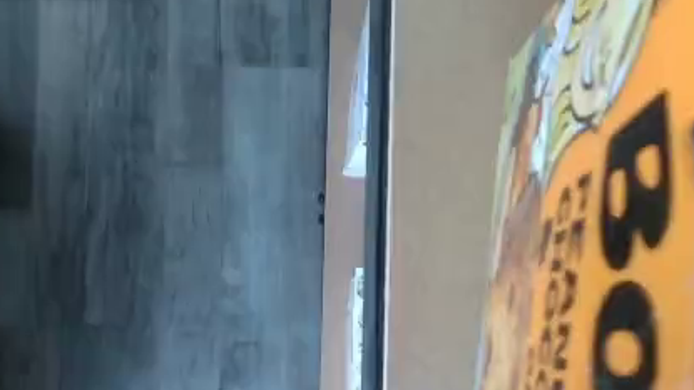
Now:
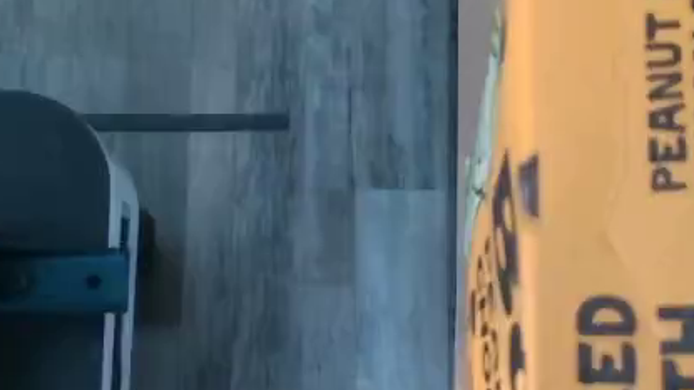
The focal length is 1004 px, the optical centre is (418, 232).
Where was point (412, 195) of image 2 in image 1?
[285, 72]
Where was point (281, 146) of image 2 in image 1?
[142, 16]
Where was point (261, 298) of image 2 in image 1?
[120, 181]
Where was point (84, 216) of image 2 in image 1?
out of view
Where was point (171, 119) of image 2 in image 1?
out of view
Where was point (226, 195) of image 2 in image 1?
[81, 68]
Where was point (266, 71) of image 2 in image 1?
out of view
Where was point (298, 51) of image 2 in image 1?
out of view
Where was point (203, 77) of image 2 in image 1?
out of view
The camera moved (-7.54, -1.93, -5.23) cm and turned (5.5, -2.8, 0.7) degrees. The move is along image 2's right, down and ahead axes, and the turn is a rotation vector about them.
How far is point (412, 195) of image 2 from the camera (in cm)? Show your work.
Match in image 1: (285, 72)
Lens distortion: small
Without the rotation = (285, 72) rotated by (-5.5, 2.8, -0.7) degrees = (334, 172)
Parallax in x = 334 - 412 = -78 px
Pixels from centre = 334 - 418 = -84 px
Depth = (focal length · move right - pixels from centre · move ahead) / parallax = (1004 · (-7.54) - (-84) · (-5.23)) / (-78) = (-7570.16 - 439.32) / (-78) = -8009.48 / (-78) = 102.7 cm
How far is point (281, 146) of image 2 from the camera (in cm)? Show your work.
Match in image 1: (142, 16)
Lens distortion: small
Without the rotation = (142, 16) rotated by (-5.5, 2.8, -0.7) degrees = (196, 120)
Parallax in x = 196 - 281 = -85 px
Pixels from centre = 196 - 418 = -222 px
Depth = (focal length · move right - pixels from centre · move ahead) / parallax = (1004 · (-7.54) - (-222) · (-5.23)) / (-85) = (-7570.16 - 1161.06) / (-85) = -8731.22 / (-85) = 102.7 cm
